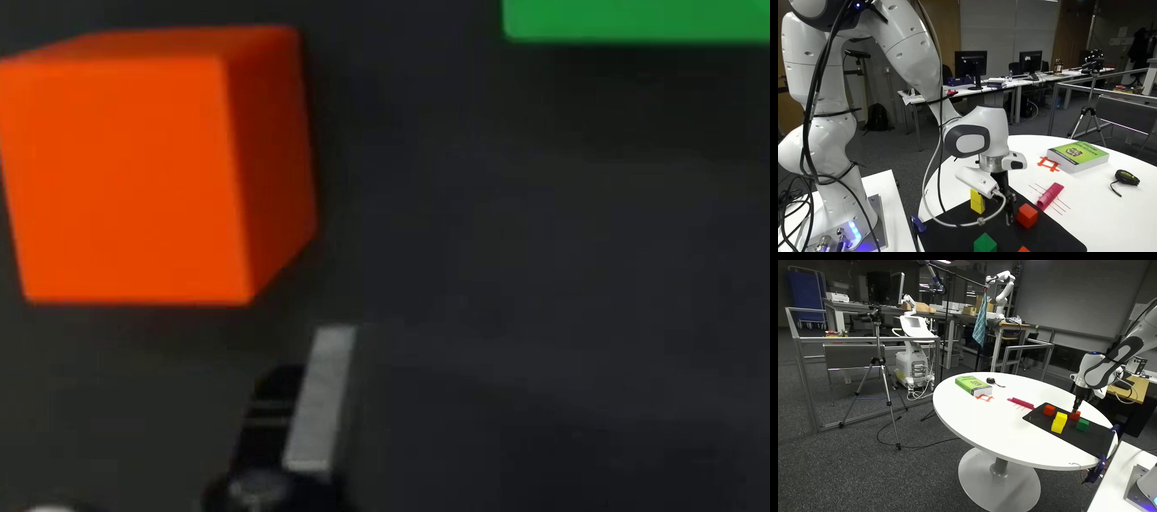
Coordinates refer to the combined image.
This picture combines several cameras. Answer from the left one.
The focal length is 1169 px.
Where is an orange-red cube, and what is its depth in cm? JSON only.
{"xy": [148, 167], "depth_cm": 22.2}
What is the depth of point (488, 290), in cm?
27.3
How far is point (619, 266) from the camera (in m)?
0.266
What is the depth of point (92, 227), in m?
0.228
